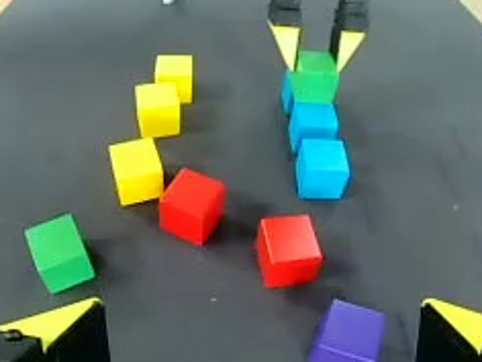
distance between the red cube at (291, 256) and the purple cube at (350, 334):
54 mm
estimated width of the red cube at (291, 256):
33 mm
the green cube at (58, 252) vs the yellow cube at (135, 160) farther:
the yellow cube
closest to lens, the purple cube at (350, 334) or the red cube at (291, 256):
the purple cube
